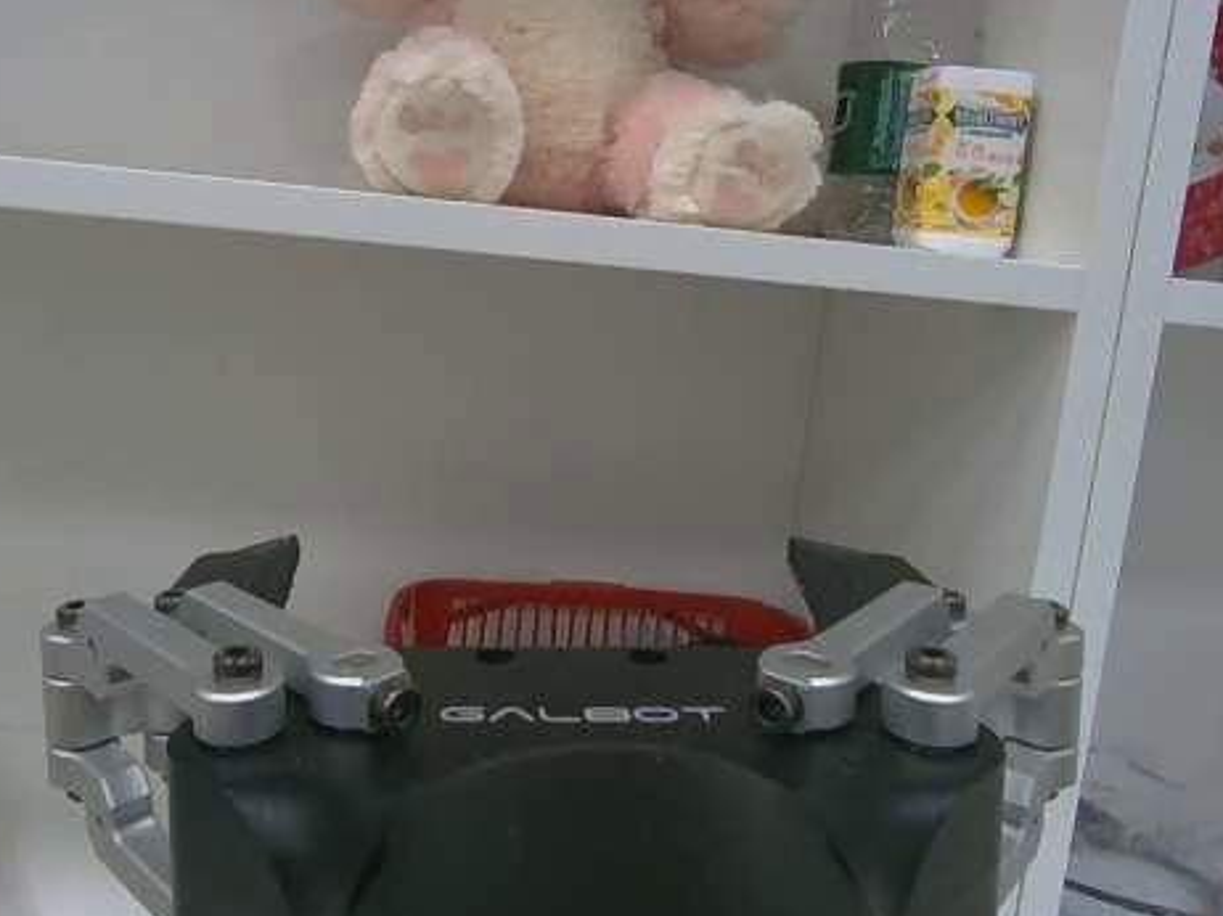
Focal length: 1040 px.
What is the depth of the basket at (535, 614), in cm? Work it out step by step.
Physical size: about 24.7 cm
Edges: (387, 614), (787, 614)
Size in pixels = 787 - 387 = 400 px
Distance from the camera = focal length * physical size / size in pixels = 1040 * 24.7 / 400 = 64.2 cm
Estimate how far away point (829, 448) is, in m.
0.625
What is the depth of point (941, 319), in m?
0.514
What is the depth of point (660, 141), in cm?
44.5
